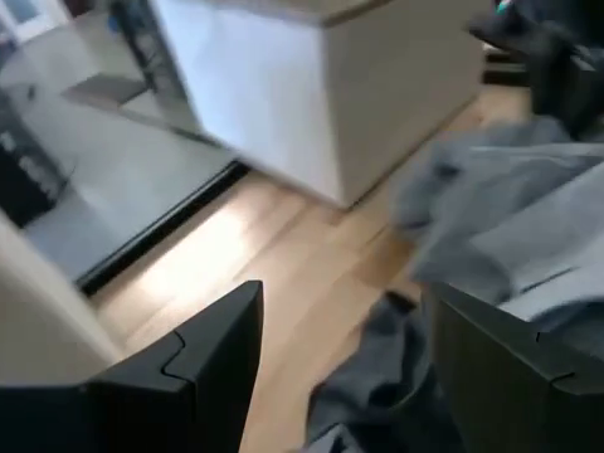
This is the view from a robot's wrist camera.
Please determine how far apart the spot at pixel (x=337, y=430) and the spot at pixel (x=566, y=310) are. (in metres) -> 0.154 metres
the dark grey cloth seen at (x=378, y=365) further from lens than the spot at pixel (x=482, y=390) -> yes
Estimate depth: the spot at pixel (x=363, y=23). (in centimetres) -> 32.0 centimetres
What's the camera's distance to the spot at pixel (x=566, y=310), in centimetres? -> 21.1 centimetres
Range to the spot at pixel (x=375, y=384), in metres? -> 0.275 metres
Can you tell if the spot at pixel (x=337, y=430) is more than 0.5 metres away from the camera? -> no
